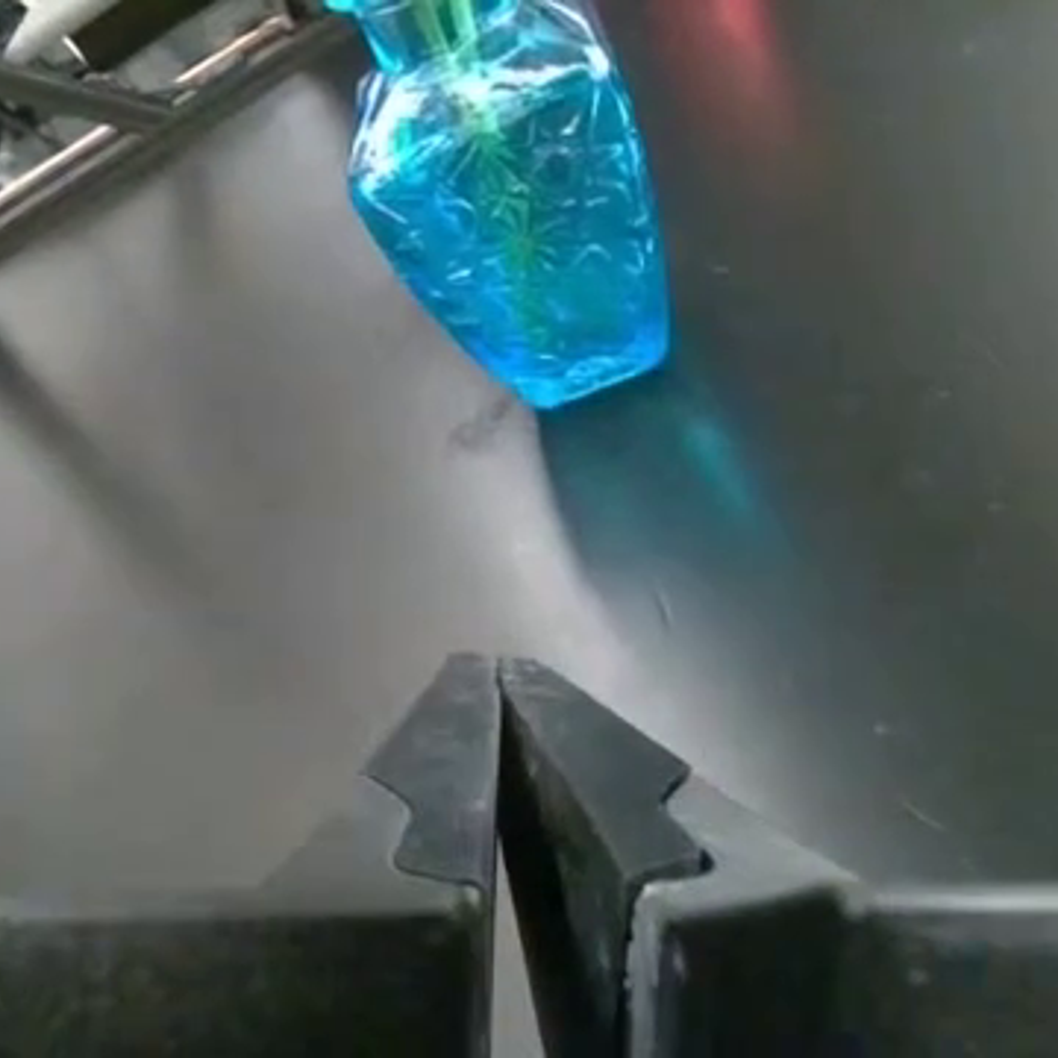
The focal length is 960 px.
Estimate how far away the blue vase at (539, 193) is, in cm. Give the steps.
Real size ≈ 6.8 cm
Edge pixels: (359, 213), (648, 181)
Size in the image = sqrt((648 - 359)^2 + (213 - 181)^2) = 291 px
Distance = focal length * real size / size in the image = 960 * 6.8 / 291 = 22.4 cm
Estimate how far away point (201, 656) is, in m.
0.285
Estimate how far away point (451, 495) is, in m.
0.281
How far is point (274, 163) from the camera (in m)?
0.553
